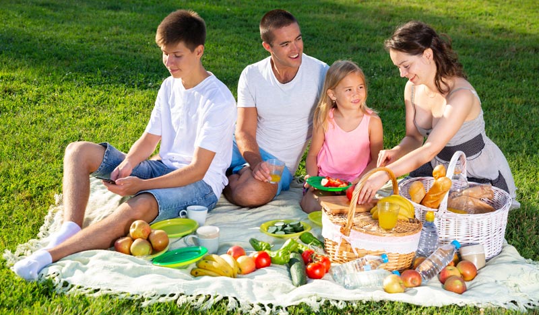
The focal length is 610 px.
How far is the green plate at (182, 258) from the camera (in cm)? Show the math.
Endpoints: (151, 261), (207, 252)
Real size ≈ 41.9 cm
Size in the image = √((207 - 151)² + (261 - 252)²) = 57 px
Distance = focal length × real size / size in the image = 610 × 41.9 / 57 = 448.4 cm
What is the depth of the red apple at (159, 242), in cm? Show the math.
Endpoints: (158, 229), (158, 252)
Real size ≈ 16.8 cm
Size in the image = 252 - 229 = 23 px
Distance = focal length × real size / size in the image = 610 × 16.8 / 23 = 445.6 cm
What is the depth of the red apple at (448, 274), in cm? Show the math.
Endpoints: (438, 279), (459, 271)
Real size ≈ 15.5 cm
Size in the image = √((459 - 438)² + (279 - 271)²) = 22 px
Distance = focal length × real size / size in the image = 610 × 15.5 / 22 = 429.8 cm
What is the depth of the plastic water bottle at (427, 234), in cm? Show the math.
Endpoints: (433, 211), (422, 257)
Real size ≈ 35.2 cm
Size in the image = √((433 - 422)² + (257 - 211)²) = 47 px
Distance = focal length × real size / size in the image = 610 × 35.2 / 47 = 456.9 cm
